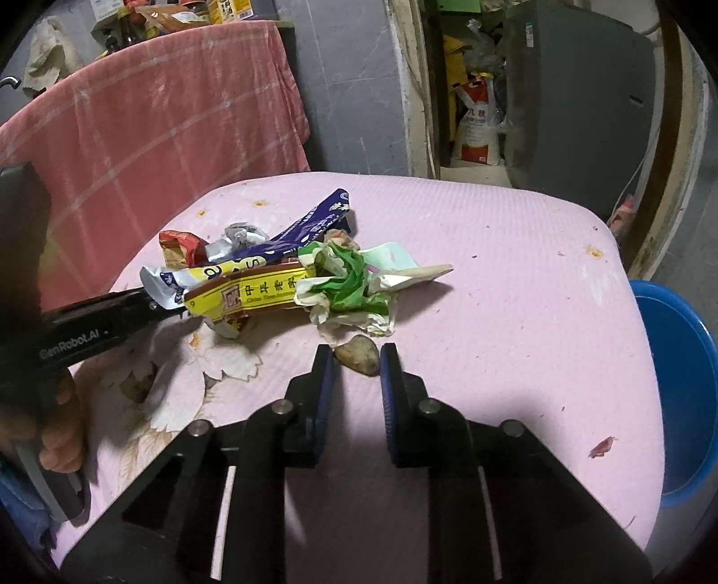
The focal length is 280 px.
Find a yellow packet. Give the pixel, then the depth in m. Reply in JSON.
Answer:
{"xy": [251, 292], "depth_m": 0.117}

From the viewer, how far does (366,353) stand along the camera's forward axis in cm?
11.6

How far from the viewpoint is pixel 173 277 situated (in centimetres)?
10.2

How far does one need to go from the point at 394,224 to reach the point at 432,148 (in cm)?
49.6

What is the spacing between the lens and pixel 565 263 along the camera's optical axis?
0.13 metres

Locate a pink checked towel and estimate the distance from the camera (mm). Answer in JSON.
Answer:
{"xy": [157, 112], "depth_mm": 222}

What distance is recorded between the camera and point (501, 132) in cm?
111.7

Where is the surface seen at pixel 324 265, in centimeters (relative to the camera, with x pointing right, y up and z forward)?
(-1.3, 0.9, 12.1)

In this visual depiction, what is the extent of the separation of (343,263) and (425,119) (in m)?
0.54

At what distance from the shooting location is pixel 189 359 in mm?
130

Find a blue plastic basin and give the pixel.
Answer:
(673, 382)

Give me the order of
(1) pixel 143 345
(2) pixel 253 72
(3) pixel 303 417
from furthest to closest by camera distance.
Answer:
(2) pixel 253 72
(1) pixel 143 345
(3) pixel 303 417

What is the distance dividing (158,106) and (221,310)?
0.32m

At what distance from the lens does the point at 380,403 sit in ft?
0.34

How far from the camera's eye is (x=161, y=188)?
27.1 cm

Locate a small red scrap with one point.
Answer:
[601, 447]

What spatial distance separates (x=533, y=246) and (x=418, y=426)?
13.4 centimetres

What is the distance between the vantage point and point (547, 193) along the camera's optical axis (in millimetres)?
794

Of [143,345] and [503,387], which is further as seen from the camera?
[143,345]

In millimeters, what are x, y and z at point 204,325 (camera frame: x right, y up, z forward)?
(-91, -25, 150)

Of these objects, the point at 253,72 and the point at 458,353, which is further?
the point at 253,72
